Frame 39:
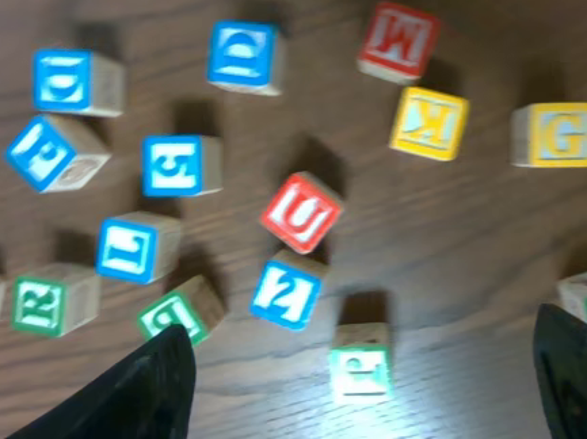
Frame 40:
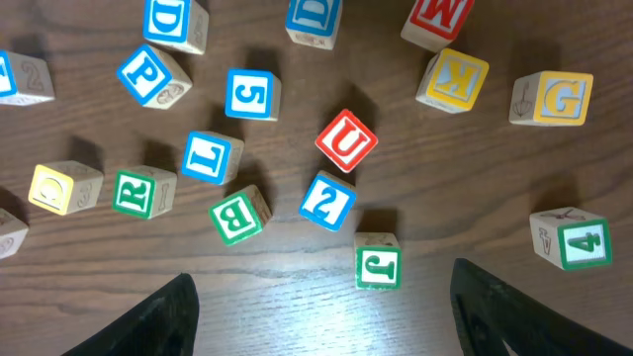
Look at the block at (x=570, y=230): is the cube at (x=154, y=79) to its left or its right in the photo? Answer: left
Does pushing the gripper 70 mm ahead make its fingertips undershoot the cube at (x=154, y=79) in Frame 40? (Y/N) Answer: Y.
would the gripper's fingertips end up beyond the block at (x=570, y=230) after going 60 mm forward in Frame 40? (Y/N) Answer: N.
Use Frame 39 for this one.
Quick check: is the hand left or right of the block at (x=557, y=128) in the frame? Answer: left
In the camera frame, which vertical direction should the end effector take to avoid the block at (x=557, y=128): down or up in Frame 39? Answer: down
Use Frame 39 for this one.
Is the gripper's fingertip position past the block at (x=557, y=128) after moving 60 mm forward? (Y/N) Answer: N.
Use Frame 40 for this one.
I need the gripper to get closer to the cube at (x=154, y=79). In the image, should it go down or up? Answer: up
